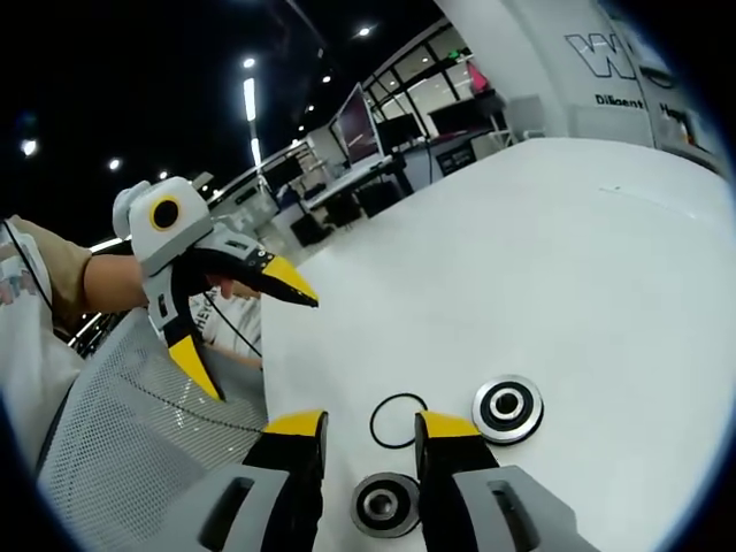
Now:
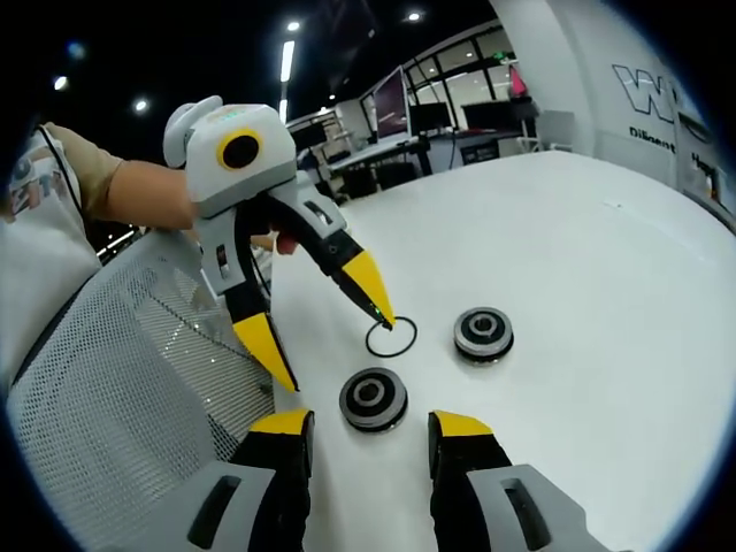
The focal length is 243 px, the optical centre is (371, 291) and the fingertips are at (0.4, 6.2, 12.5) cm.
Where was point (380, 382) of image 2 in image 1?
[391, 492]
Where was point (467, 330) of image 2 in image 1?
[488, 414]
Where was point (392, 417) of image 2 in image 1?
[409, 530]
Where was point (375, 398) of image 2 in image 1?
[388, 511]
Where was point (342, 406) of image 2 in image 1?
[354, 519]
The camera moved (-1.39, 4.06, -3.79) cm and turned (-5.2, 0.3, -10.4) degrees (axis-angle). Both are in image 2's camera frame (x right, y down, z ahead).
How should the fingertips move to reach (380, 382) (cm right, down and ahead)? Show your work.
Same point in image 1: (391, 492)
Lens distortion: too large to triangulate
Depth by eye ≈ 14.3 cm
Right of the camera ≈ 0.6 cm
Down from the camera ≈ 5.6 cm
Offset = (right, down, depth) - fingertips = (0.6, 5.6, 14.3) - (0.4, 6.2, 12.5) = (0.2, -0.6, 1.8) cm
Would closing now pinch that exact spot? no
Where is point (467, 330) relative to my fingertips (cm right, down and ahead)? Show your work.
Same point in image 1: (488, 414)
Lens distortion: too large to triangulate
Depth by eye ≈ 15.4 cm
Right of the camera ≈ 6.5 cm
Down from the camera ≈ 2.7 cm
Offset = (right, down, depth) - fingertips = (6.5, 2.7, 15.4) - (0.4, 6.2, 12.5) = (6.1, -3.5, 2.9) cm
Would closing now pinch that exact spot? no
